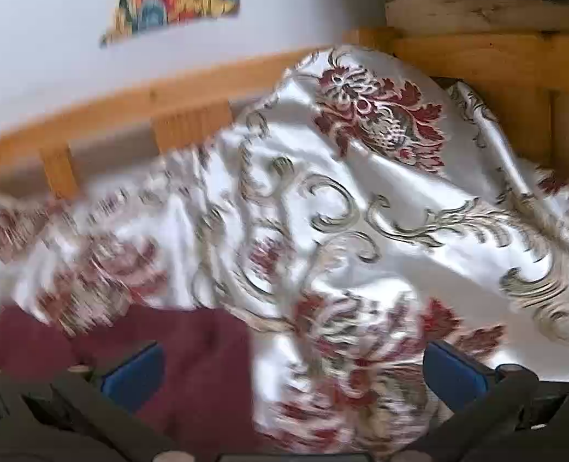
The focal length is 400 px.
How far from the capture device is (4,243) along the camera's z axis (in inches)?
19.63

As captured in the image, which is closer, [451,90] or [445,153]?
[445,153]

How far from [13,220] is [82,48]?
29.9 centimetres

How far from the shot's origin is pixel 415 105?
1.323ft

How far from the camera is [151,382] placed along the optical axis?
11.2 cm

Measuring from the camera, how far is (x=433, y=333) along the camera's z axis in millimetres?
196

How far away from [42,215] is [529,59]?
0.643 metres

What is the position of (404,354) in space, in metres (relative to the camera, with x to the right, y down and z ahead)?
(0.060, 0.062, 0.191)

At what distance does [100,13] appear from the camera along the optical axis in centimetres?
54.7

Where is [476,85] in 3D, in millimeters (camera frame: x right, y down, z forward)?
(210, -163, 390)

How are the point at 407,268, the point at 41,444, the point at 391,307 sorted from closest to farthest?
the point at 41,444 < the point at 391,307 < the point at 407,268

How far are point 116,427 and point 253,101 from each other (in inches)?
22.70

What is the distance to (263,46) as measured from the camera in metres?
0.622

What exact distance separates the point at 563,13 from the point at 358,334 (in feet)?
1.025

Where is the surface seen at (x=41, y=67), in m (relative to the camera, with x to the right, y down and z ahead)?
(-0.411, -0.279, 0.555)

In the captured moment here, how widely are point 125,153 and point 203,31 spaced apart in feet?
0.768

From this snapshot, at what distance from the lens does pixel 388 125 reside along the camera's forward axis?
385 mm

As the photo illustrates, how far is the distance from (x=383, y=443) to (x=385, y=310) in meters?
0.082

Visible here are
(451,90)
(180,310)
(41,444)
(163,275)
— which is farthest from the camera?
(451,90)

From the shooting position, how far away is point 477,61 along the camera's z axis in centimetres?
37.8

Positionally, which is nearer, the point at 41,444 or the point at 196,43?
the point at 41,444

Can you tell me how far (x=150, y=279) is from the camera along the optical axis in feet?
1.181

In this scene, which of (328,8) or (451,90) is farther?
(328,8)
